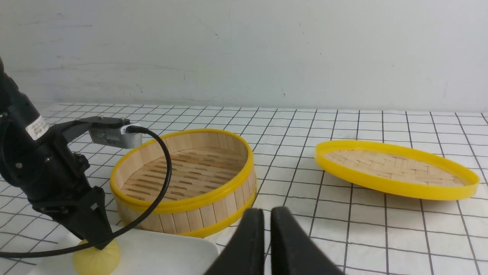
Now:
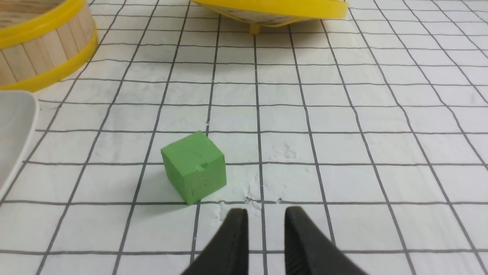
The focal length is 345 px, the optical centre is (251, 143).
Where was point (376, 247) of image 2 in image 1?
out of view
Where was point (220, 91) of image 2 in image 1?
[353, 252]
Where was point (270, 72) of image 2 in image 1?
[400, 237]
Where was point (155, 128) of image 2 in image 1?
out of view
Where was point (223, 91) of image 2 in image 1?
[356, 253]
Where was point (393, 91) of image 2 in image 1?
out of view
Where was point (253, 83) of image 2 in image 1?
[383, 247]
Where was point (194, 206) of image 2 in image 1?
out of view
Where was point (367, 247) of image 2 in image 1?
out of view
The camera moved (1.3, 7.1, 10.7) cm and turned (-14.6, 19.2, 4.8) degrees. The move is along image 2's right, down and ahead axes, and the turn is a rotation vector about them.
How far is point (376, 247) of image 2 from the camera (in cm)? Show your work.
Match in image 1: out of view, so can't triangulate
Depth by eye ≈ 24.4 cm
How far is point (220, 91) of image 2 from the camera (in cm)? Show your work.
Match in image 1: (353, 252)
Lens distortion: small
Without the rotation = (353, 252) rotated by (14.6, -19.2, -4.8) degrees = (237, 154)
Parallax in y = 154 - 91 = 63 px
Pixels from centre = 154 - 143 = 11 px
Depth = (focal length * move down - pixels from centre * move ahead) / parallax = (345 * 7.1 - 11 * 10.7) / 63 = (2449.5 - 117.7) / 63 = 2331.8 / 63 = 37.0 cm
